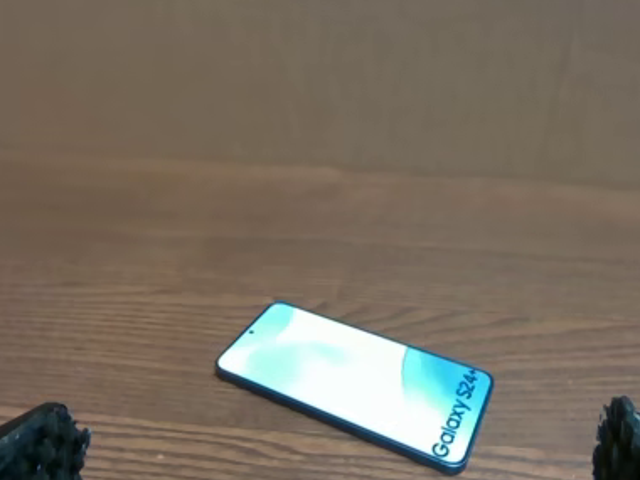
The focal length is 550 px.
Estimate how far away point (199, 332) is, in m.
0.370
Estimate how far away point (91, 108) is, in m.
0.608
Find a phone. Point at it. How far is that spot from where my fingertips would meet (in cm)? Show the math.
Where the fingertips would meet: pixel (339, 433), depth: about 9.5 cm
Phone: pixel (401, 396), depth: about 31.3 cm
Ahead = object depth - fingertip depth = 31.3 - 9.5 = 21.8 cm
Right of the fingertips: about 3.3 cm
Down from the fingertips: about 5.6 cm
Straight-line distance = sqrt(ahead^2 + right^2 + down^2) = sqrt(21.8^2 + 3.3^2 + 5.6^2) = 22.7 cm
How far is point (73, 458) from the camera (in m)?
0.095
